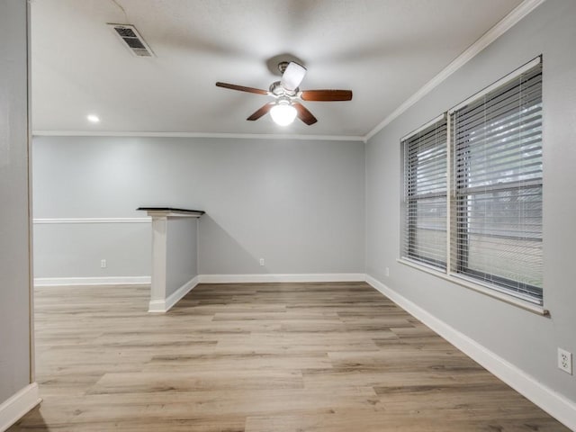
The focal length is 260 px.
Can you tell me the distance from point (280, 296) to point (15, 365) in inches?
101

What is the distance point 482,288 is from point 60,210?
18.2ft

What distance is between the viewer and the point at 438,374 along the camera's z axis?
182 cm

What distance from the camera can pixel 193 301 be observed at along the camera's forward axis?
335cm

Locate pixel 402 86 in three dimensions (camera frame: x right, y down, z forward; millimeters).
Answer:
(1181, -1330, 2723)

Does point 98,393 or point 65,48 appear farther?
point 65,48

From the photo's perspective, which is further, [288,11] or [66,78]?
[66,78]

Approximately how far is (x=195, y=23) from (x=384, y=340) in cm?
288

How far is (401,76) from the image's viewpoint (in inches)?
99.4

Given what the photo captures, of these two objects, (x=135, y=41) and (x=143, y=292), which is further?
(x=143, y=292)

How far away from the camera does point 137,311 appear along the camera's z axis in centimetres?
301

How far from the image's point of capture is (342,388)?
1.67 meters

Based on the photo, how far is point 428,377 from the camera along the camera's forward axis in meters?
1.79

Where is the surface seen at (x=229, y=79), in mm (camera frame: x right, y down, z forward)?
(-565, -1327, 2574)

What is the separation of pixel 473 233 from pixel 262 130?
3115 millimetres

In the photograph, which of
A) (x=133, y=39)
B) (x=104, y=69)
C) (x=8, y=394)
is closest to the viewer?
(x=8, y=394)

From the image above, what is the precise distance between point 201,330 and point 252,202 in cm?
227

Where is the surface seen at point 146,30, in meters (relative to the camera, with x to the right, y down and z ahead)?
(-1.02, -1.34, 1.91)

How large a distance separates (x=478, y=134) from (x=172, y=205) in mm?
4058

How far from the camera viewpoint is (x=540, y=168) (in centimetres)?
157

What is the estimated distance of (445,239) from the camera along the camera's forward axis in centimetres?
249

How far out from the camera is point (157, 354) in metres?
2.09

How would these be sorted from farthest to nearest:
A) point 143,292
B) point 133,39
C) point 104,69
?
point 143,292 → point 104,69 → point 133,39
